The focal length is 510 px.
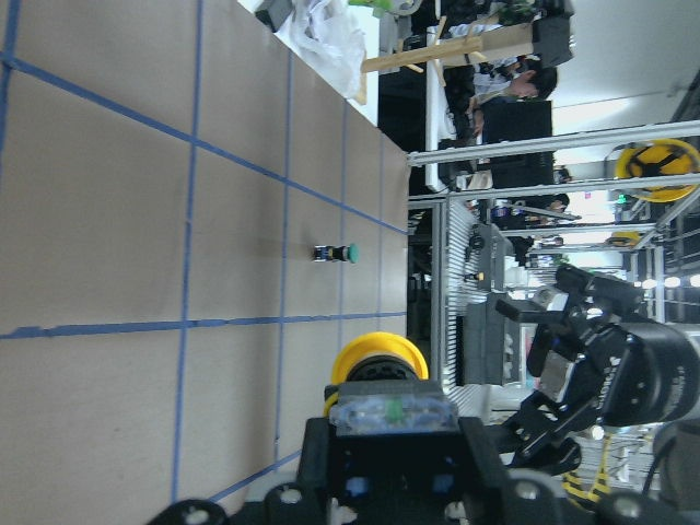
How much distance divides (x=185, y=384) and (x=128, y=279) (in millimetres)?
160

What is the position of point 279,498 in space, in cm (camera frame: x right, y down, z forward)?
(-1.8, 5.2, 11.3)

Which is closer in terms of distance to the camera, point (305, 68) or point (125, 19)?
point (125, 19)

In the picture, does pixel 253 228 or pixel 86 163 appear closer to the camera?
pixel 86 163

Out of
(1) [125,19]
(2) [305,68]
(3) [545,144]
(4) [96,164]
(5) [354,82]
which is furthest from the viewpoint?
(3) [545,144]

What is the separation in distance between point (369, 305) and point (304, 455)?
1.11 metres

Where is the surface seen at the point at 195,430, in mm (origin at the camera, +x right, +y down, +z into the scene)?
(-211, 217, 659)

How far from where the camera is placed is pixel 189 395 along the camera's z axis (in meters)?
0.65

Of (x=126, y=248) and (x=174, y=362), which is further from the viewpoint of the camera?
(x=174, y=362)

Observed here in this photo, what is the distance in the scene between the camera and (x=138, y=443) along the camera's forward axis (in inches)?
22.48

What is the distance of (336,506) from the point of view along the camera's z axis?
0.14 m

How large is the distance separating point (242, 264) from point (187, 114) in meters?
0.23

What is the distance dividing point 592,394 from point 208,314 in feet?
1.66

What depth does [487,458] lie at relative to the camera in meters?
0.13

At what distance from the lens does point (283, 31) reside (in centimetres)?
112.7

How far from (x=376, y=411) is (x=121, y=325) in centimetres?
48.9

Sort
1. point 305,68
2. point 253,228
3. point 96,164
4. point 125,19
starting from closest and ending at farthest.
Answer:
point 96,164 → point 125,19 → point 253,228 → point 305,68

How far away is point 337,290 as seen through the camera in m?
1.08

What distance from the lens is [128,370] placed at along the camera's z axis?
564 millimetres

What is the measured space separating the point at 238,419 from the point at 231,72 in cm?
50.9

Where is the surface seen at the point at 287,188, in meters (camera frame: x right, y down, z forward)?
(-0.126, -0.129, 0.896)

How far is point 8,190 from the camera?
44.9 cm

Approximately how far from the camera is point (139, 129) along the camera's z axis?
0.59 m
